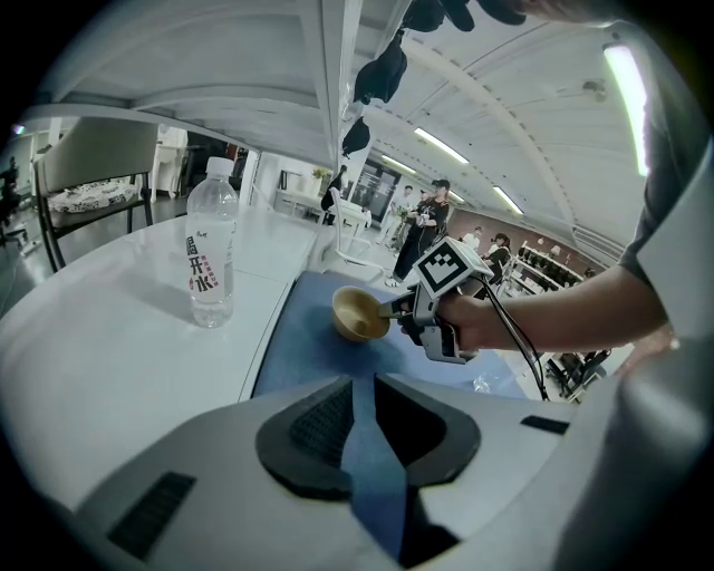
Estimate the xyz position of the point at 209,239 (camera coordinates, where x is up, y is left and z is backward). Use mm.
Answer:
(55, 168, -144)

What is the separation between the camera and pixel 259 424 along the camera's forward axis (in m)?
0.05

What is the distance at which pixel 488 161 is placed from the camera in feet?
7.73

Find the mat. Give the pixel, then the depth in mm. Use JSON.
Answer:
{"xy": [302, 346], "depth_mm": 243}

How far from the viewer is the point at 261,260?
0.43 m

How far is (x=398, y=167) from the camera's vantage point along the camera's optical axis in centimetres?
429.0

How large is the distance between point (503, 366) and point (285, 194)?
65.71 inches

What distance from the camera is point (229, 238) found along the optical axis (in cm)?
16.6

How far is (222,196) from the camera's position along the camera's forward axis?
5.60 inches

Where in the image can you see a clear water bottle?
(209, 261)

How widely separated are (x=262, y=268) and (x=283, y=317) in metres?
0.20

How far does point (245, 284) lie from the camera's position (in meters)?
0.31

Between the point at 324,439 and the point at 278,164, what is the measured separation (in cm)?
150.9

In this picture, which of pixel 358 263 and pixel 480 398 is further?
pixel 358 263

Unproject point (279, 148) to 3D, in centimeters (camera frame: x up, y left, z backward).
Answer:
(76.6, 44.1, -70.2)

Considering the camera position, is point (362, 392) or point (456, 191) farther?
point (456, 191)

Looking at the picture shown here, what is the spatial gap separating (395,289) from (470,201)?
4.66 m

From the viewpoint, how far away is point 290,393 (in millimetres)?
75

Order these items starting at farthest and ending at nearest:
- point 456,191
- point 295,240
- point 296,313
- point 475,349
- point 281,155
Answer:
point 456,191 → point 281,155 → point 295,240 → point 296,313 → point 475,349
